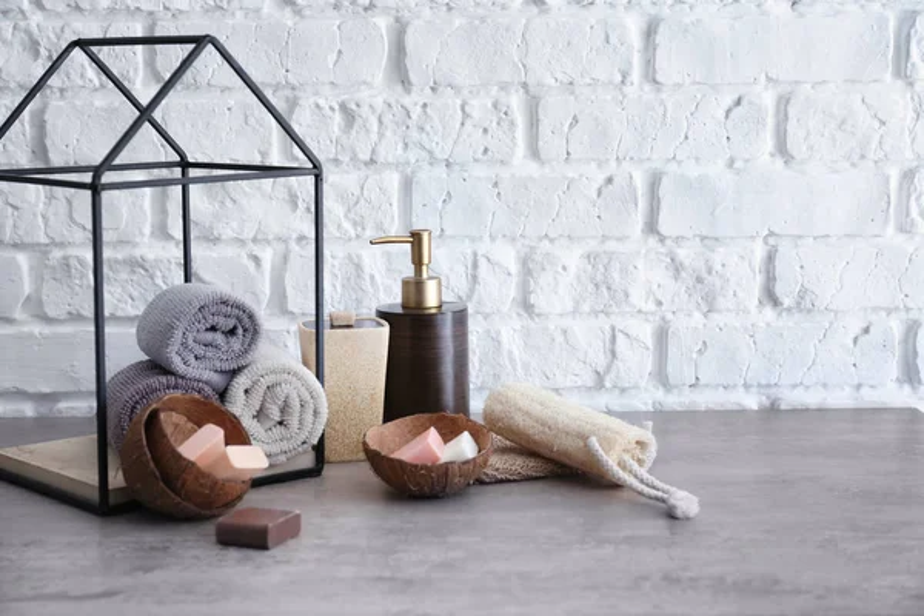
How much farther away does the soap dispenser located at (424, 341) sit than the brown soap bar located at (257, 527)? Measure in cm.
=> Estimated 26 cm.
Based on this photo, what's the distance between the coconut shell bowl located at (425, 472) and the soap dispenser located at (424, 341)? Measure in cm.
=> roughly 19 cm
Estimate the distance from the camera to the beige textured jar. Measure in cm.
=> About 166 cm from the camera.
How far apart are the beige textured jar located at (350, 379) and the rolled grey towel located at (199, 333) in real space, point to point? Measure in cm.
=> Best guess: 17 cm.
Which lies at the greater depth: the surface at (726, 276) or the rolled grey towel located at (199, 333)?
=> The surface at (726, 276) is the farther one.
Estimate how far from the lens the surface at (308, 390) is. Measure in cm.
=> It's roughly 159 cm from the lens.
